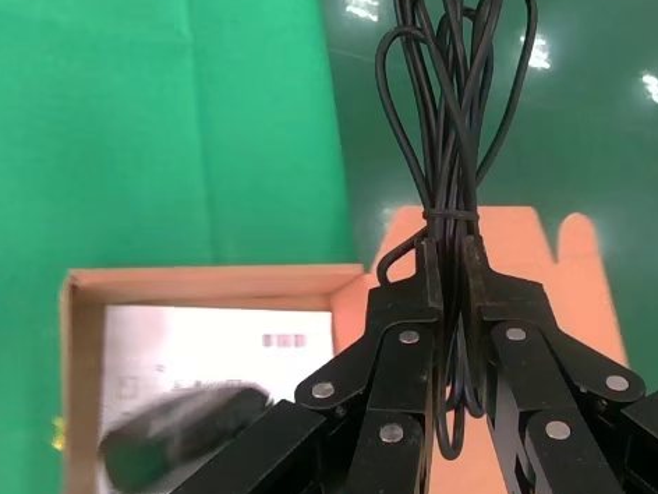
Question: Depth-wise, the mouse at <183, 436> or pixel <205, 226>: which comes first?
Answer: The mouse at <183, 436> is in front.

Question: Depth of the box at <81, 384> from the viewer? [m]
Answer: About 0.348 m from the camera.

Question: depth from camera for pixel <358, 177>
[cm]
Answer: 48.9 cm, roughly.

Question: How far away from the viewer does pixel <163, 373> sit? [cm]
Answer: I'd estimate 36.8 cm.

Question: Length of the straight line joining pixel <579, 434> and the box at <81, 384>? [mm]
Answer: Somewhere around 317 mm.

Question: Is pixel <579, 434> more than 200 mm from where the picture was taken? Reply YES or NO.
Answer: NO

